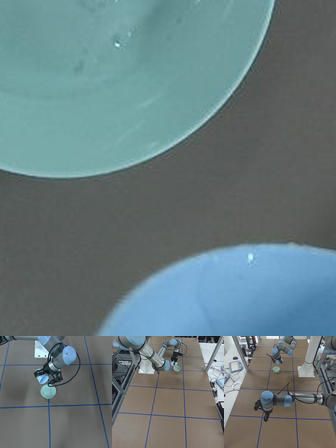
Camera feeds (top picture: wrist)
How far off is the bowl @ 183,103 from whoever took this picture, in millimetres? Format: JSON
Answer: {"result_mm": 234}
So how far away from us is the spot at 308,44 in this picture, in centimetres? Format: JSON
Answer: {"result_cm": 27.5}
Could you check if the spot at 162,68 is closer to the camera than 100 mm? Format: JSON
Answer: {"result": false}
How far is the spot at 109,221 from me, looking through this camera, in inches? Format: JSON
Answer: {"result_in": 11.1}
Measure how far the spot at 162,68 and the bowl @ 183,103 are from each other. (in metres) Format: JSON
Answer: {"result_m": 0.018}
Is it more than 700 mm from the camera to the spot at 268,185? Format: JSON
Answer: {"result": false}
